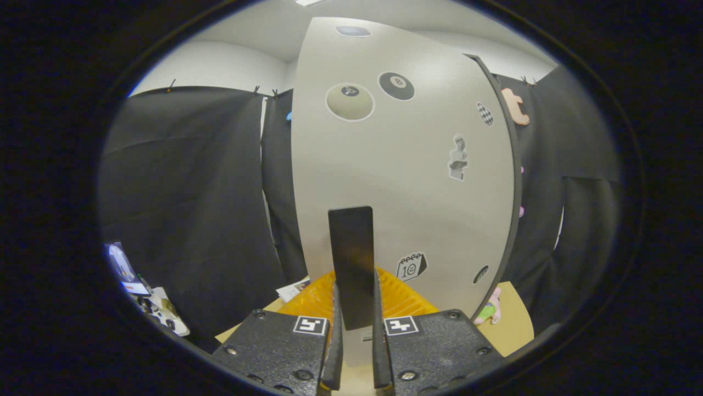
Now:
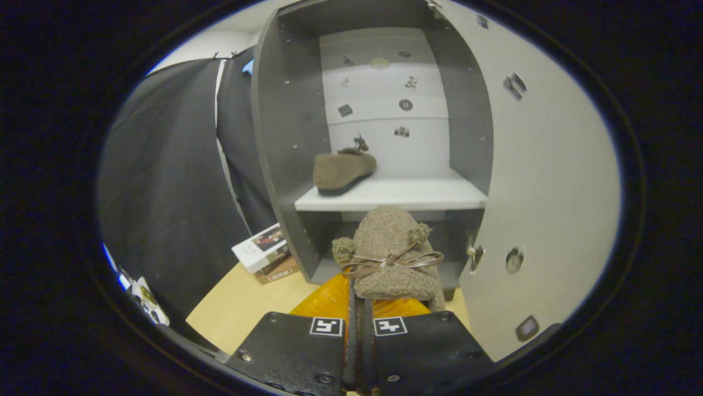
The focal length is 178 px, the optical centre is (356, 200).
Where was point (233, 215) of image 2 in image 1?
[271, 257]
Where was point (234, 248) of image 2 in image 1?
[278, 290]
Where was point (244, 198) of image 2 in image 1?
[283, 244]
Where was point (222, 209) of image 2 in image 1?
[261, 252]
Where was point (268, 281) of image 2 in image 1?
hidden
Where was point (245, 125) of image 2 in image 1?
[290, 179]
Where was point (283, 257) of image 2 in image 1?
hidden
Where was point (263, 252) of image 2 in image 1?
hidden
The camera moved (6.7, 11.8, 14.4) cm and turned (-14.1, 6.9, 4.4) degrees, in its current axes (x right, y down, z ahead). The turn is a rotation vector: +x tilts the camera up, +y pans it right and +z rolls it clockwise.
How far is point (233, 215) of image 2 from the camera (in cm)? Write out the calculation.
In image 1: (271, 257)
Lens distortion: too large to triangulate
Depth by eye ≈ 80.5 cm
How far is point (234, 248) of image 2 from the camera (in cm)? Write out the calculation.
In image 1: (278, 290)
Lens distortion: too large to triangulate
Depth by eye ≈ 49.3 cm
